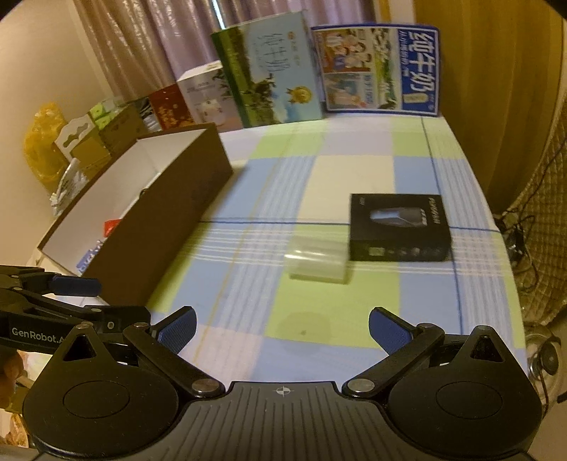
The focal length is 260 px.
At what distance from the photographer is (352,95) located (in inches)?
21.11

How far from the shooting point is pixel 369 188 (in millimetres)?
398

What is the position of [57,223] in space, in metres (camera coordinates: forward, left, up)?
(0.369, 0.434, 0.042)

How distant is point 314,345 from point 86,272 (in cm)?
27.7

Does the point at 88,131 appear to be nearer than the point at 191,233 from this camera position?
No

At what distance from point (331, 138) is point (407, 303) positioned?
0.378m

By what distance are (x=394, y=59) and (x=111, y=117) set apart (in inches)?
56.56

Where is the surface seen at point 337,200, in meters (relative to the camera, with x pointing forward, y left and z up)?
(0.396, -0.082, 0.067)

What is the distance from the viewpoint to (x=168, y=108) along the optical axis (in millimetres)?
605

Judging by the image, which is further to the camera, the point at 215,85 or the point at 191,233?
the point at 215,85

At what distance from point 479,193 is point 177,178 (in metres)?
0.482

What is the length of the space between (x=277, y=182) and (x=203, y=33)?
1.352 meters

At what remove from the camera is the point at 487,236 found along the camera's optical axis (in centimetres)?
29.1

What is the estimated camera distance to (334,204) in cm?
39.3

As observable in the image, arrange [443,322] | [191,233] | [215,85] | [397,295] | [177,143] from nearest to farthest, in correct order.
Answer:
[443,322], [397,295], [191,233], [177,143], [215,85]

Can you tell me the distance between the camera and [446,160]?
0.401 metres

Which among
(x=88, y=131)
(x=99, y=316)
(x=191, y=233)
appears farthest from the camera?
(x=88, y=131)

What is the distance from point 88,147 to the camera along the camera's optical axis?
38.15 inches

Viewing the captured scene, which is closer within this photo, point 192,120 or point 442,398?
point 442,398

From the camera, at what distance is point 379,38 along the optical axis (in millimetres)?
400

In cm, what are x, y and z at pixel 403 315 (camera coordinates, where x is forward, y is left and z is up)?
(26.4, -13.1, -7.7)

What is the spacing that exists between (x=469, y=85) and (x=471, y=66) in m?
0.058

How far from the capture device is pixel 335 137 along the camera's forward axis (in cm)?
51.4
